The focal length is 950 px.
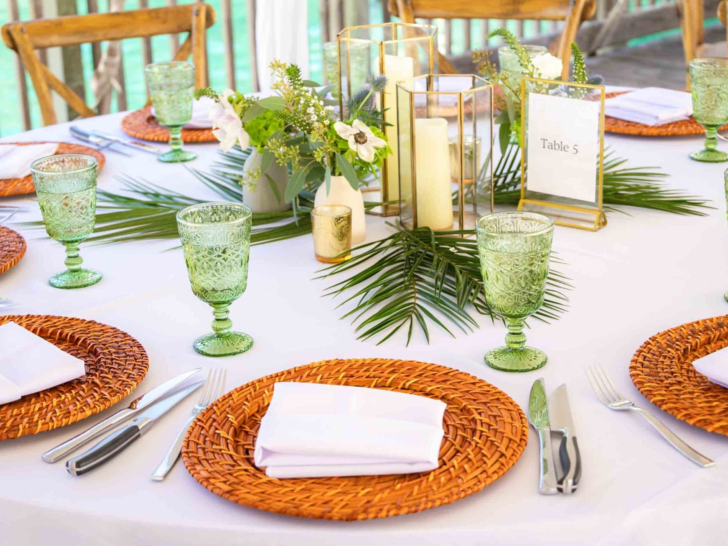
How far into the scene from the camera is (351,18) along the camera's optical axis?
473cm

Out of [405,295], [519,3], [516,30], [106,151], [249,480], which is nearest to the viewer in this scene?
[249,480]

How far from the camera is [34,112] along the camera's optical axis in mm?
6545

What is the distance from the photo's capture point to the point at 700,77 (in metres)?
1.73

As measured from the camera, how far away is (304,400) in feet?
3.06

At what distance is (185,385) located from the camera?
41.1 inches

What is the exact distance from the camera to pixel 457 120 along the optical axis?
1.40 m

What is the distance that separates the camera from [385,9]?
491 centimetres

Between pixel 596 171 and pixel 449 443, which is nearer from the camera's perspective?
pixel 449 443

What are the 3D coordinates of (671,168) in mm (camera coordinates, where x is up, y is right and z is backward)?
(194, 568, -1744)

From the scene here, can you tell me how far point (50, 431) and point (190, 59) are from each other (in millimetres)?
2481

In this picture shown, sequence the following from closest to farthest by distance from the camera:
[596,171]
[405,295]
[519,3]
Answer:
[405,295] < [596,171] < [519,3]

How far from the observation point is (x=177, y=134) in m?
1.94

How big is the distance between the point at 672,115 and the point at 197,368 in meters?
1.27

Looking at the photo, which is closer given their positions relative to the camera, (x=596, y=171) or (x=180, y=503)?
(x=180, y=503)

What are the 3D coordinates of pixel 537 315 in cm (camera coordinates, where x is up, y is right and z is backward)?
(-5, 22, -120)

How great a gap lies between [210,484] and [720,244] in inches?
35.9

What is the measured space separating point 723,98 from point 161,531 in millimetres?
1345

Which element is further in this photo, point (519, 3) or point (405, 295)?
point (519, 3)

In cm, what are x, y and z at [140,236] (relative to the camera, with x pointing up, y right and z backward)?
(6, -36, -152)

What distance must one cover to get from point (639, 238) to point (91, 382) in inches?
33.3

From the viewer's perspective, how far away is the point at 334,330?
1.18 m

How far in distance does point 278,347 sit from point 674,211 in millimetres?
754
